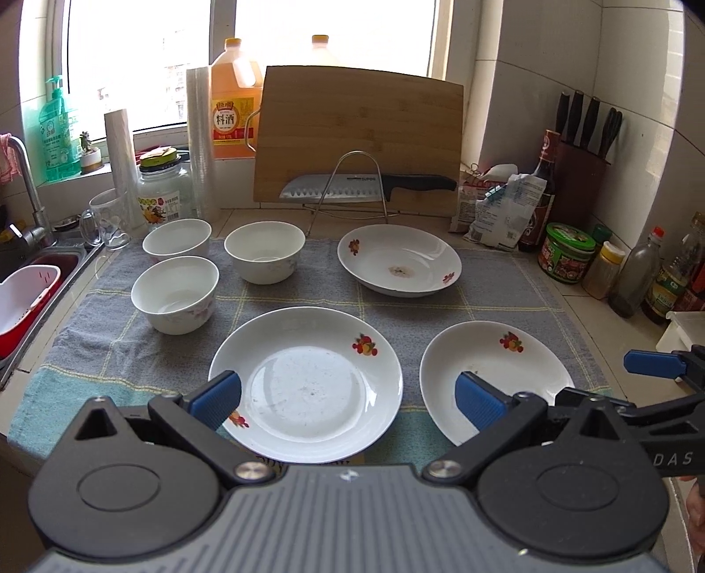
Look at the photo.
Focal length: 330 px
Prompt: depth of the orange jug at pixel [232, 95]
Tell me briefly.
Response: I'd say 0.500 m.

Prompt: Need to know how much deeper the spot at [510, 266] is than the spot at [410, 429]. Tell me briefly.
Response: That's about 0.248 m.

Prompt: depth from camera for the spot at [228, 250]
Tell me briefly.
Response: 0.419 m, roughly.

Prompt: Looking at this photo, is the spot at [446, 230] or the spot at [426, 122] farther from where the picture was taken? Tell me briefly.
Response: The spot at [446, 230], by depth.

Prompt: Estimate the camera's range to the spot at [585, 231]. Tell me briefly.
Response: The spot at [585, 231] sits about 0.566 m away.

